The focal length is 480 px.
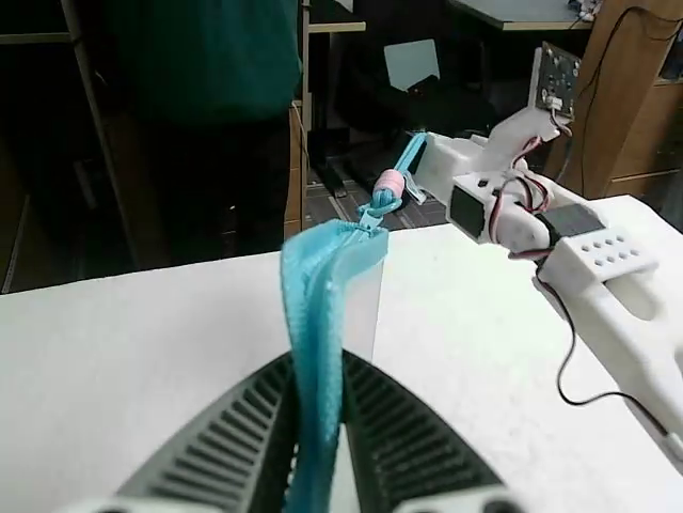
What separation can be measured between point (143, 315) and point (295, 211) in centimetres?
87.4

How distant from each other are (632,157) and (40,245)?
6.019 feet

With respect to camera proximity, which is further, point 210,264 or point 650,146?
point 650,146

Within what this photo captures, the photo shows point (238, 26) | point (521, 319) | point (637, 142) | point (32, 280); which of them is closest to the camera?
point (521, 319)

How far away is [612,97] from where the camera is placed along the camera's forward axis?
4.835ft

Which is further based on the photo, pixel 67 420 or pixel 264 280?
pixel 264 280

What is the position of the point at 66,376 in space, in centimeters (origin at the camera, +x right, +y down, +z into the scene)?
(-27.6, 12.0, 48.7)

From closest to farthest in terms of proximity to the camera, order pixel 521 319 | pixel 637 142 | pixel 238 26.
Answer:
pixel 521 319 → pixel 238 26 → pixel 637 142

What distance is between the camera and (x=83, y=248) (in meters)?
1.613

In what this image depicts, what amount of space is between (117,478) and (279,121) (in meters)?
0.791

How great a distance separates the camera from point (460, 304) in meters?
0.591

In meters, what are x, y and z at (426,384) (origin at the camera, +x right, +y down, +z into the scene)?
(0.088, 0.130, 0.495)

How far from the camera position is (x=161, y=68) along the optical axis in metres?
0.897

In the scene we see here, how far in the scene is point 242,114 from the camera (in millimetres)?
964

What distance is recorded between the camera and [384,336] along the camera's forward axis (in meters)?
0.546

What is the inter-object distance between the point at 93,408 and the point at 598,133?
162.0cm

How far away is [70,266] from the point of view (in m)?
1.538

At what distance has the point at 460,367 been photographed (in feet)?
1.685

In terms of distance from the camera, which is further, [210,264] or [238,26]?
[238,26]

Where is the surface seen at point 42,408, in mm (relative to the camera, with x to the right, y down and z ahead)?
(-282, 143, 457)

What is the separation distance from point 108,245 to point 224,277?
1205 millimetres

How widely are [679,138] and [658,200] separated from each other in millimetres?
232

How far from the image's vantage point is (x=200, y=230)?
1.139 metres
